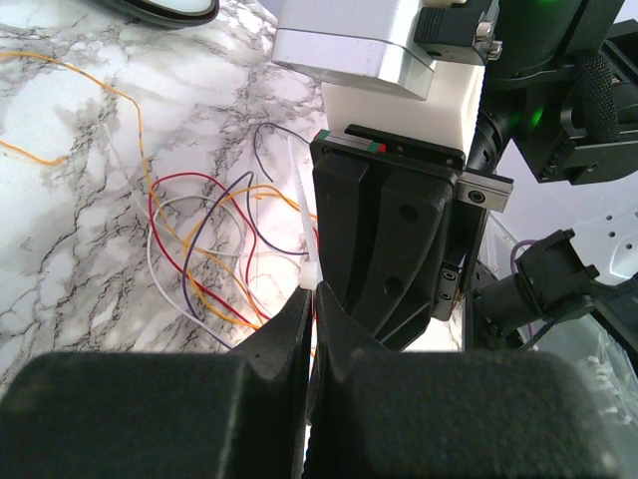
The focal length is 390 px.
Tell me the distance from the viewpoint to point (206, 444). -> 0.030 m.
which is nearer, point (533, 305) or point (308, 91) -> Point (533, 305).
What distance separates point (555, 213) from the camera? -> 0.730 m.
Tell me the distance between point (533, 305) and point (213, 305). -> 0.364 m.
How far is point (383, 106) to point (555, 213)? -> 0.725 m.
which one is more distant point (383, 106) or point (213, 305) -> Point (213, 305).
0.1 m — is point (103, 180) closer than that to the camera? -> No.
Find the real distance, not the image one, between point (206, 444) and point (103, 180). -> 0.277 m.
